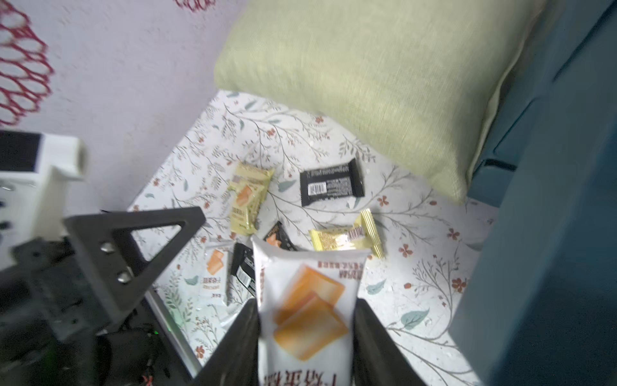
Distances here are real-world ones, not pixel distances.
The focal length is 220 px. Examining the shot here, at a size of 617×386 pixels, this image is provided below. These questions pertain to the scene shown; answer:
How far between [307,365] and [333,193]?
0.753 ft

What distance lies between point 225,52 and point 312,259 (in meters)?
0.374

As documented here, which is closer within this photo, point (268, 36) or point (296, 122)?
point (268, 36)

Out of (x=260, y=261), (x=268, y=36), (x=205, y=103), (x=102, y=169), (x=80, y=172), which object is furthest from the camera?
(x=205, y=103)

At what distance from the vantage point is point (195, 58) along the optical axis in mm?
496

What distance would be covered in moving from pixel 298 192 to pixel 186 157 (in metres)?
0.268

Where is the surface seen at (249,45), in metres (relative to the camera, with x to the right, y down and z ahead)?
(-0.082, -0.195, 0.314)

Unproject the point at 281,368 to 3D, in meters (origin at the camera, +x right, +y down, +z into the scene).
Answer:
(-0.009, 0.061, 0.079)

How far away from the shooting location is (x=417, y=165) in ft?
0.737

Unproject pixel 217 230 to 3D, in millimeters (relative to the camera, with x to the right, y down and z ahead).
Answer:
(-147, 64, 359)

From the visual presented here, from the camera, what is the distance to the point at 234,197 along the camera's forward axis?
37.1 cm

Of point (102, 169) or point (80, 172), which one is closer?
point (80, 172)

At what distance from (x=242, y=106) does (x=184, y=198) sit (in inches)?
8.08

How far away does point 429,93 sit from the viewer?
208mm

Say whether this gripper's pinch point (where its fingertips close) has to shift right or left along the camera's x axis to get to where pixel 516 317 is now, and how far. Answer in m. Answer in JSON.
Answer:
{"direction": "right", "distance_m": 0.061}

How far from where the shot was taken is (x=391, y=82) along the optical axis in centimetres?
21.5

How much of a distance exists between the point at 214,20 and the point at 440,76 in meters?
0.510

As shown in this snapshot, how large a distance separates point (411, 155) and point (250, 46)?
0.867 ft

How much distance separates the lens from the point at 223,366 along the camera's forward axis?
0.060m

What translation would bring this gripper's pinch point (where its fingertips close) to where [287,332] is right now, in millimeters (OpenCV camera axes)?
(-8, -1, -15)

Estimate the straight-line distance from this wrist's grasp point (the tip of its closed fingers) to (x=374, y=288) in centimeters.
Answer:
18.8

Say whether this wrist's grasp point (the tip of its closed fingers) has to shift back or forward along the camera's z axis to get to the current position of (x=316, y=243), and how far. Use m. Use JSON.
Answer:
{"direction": "forward", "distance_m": 0.184}

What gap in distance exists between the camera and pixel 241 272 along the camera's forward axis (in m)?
0.301

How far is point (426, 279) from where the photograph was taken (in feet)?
0.792

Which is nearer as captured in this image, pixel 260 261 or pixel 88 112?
pixel 260 261

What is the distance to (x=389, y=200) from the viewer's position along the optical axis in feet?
0.934

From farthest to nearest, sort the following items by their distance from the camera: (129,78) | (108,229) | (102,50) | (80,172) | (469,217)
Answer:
(129,78)
(102,50)
(469,217)
(80,172)
(108,229)
